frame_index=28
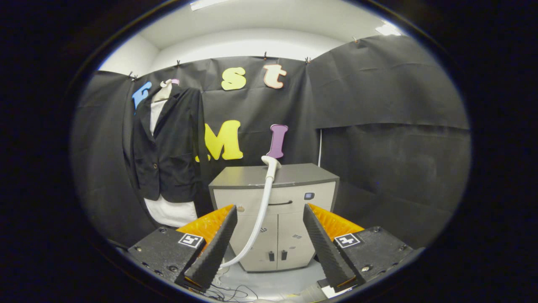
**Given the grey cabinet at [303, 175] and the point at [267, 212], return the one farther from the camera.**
The grey cabinet at [303, 175].

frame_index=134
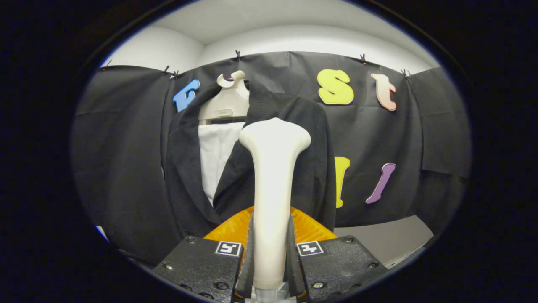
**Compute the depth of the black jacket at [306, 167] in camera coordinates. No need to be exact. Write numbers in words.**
Two hundred twelve millimetres.

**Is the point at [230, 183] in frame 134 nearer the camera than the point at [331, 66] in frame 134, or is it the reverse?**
The point at [230, 183] in frame 134.

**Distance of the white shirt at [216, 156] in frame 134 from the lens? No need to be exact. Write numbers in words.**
Two hundred thirty-four millimetres.

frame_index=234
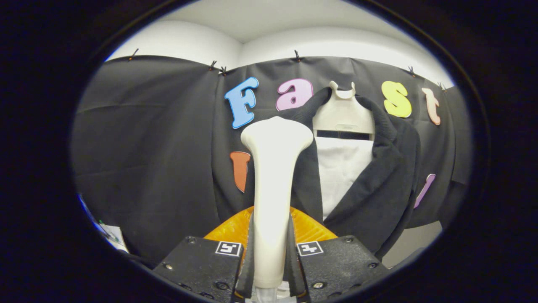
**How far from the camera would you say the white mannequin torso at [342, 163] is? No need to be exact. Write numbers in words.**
Two hundred twenty-seven millimetres.

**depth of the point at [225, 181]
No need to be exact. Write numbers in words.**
Seven hundred ninety-seven millimetres.

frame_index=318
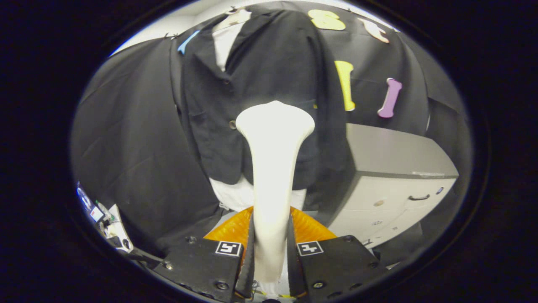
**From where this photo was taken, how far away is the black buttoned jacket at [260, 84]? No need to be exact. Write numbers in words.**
Two hundred forty-eight millimetres.

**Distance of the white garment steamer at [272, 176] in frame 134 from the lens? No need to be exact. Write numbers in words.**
One hundred twenty-three millimetres.

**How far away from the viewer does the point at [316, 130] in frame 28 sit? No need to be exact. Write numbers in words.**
One thousand thirty millimetres.

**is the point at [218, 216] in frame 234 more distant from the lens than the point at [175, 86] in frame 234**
Yes.

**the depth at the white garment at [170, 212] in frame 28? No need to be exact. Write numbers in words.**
Four hundred twenty-six millimetres.

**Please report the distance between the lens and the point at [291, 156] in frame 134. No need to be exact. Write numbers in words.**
One hundred thirty-eight millimetres.

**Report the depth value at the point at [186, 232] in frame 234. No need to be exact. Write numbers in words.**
Six hundred seventeen millimetres.

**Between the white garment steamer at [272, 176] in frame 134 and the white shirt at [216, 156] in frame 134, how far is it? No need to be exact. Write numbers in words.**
One hundred fifty-three millimetres.

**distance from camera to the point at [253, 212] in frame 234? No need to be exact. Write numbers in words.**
One hundred fifteen millimetres.

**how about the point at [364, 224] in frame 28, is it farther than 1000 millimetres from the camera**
No.

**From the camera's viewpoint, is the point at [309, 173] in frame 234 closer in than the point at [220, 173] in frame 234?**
Yes.

